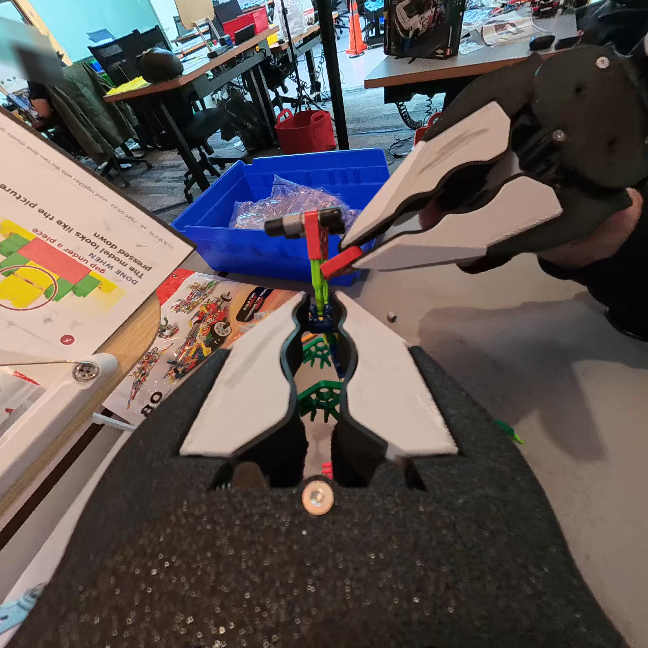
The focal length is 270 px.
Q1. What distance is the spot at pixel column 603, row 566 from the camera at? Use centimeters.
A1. Approximately 19cm.

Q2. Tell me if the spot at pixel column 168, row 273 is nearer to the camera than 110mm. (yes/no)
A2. No

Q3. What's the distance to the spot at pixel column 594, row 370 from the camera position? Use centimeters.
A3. Approximately 26cm.

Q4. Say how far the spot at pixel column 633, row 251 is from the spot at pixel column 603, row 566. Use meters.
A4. It comes to 0.22m.

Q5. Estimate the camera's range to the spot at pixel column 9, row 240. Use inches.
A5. 7in.

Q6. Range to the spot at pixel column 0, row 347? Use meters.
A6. About 0.16m.

